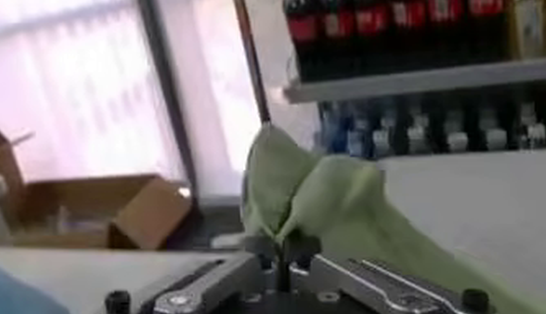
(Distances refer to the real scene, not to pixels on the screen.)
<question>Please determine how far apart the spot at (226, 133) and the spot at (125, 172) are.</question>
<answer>0.51 metres</answer>
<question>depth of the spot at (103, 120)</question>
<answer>2.18 metres</answer>
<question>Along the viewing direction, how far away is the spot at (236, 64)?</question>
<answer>1.91 metres</answer>
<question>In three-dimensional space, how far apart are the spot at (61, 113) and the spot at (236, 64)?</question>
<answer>0.84 metres</answer>
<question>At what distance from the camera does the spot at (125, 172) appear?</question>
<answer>2.26 metres</answer>
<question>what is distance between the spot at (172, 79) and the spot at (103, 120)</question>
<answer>0.39 metres</answer>
